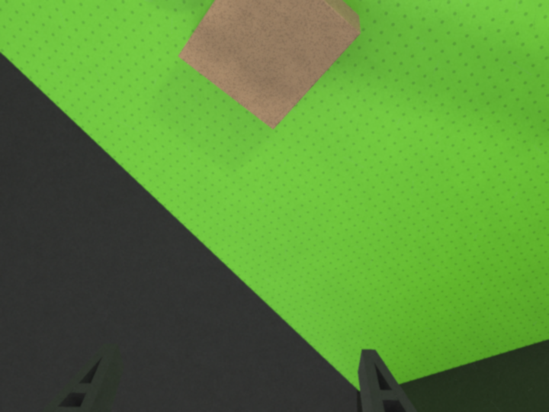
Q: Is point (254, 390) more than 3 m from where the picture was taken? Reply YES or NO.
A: NO.
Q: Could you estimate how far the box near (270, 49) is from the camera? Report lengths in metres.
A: 0.352 m.
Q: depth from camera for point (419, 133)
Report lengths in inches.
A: 17.0 in.
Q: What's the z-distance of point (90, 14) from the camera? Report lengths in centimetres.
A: 40.3 cm.
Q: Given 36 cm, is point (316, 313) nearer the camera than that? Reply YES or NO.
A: NO.
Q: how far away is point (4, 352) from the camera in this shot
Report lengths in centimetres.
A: 227.6 cm.
